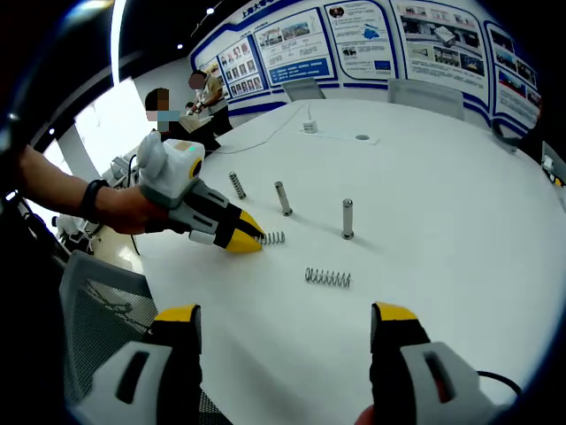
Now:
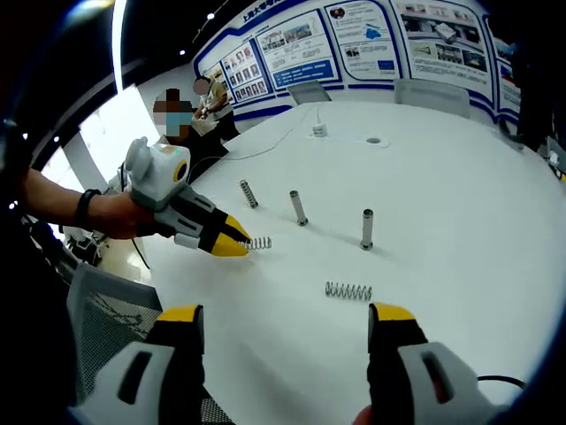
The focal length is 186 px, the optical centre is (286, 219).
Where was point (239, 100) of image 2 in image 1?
[234, 95]
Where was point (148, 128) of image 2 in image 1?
[143, 122]
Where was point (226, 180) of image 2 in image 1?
[216, 172]
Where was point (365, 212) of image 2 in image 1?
[345, 201]
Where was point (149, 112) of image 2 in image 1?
[144, 105]
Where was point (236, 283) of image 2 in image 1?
[222, 270]
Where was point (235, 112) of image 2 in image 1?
[230, 107]
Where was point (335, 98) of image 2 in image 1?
[329, 96]
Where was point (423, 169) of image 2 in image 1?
[409, 165]
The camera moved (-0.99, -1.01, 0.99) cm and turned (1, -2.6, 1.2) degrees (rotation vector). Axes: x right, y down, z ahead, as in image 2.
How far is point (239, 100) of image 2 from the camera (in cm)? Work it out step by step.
Match in image 1: (234, 95)
Lens distortion: too large to triangulate
Depth ~ 311.0 cm
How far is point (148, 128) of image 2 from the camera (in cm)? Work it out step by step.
Match in image 1: (143, 122)
Lens distortion: too large to triangulate
Depth ~ 299.8 cm
